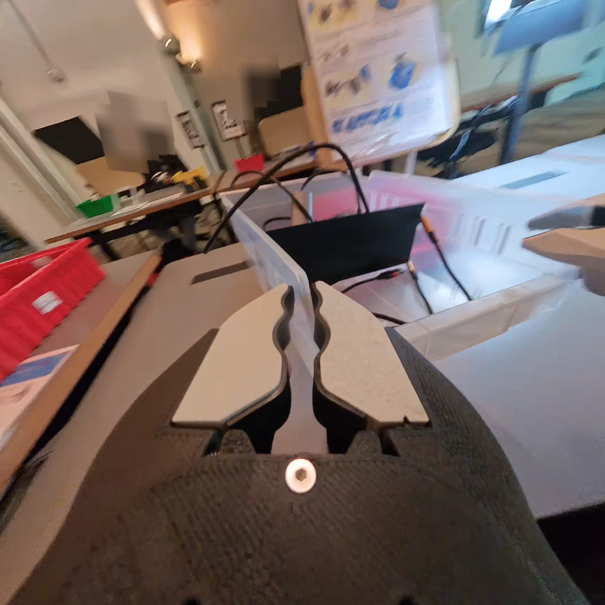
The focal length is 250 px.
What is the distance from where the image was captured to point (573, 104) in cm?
399.4

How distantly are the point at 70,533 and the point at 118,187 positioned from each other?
2.347 m

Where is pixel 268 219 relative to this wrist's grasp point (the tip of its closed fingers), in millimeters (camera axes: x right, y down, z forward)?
(-48, -107, 212)

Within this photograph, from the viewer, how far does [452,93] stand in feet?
1.942

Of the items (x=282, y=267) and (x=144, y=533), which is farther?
(x=282, y=267)

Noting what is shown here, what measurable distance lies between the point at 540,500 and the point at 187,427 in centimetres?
29.2

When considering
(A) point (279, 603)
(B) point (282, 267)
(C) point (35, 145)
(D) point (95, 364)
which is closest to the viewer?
(A) point (279, 603)

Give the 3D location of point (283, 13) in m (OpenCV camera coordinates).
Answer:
(-0.305, -4.623, 4.063)

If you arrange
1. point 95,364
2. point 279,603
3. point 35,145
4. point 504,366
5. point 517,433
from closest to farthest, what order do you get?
point 279,603
point 517,433
point 504,366
point 95,364
point 35,145

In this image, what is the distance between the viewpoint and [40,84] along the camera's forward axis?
11.103 feet

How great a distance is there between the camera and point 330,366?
0.259 feet

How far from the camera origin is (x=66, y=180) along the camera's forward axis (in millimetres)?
4051

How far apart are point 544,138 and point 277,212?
4506mm

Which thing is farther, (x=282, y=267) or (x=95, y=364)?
(x=95, y=364)

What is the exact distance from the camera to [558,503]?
0.659ft

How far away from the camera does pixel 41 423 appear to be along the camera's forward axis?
13.99 inches

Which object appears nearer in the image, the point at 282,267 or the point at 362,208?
the point at 282,267

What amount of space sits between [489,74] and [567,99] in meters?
1.586

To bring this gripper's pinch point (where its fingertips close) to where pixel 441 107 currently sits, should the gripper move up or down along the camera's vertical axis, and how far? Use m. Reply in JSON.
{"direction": "up", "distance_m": 0.450}

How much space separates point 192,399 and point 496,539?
6.9 centimetres

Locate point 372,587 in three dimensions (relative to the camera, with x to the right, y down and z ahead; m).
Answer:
(0.010, 0.042, 0.038)

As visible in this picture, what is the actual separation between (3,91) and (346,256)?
5.793 metres

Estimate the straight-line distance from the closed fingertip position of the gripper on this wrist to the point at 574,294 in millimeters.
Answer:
429

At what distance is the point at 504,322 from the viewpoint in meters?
0.175

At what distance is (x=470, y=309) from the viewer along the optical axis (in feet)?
0.525

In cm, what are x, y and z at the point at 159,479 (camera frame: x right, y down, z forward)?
(-2.8, 3.4, 4.9)

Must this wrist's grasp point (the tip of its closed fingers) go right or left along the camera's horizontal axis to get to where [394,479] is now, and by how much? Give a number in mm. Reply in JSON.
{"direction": "right", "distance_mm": 18}
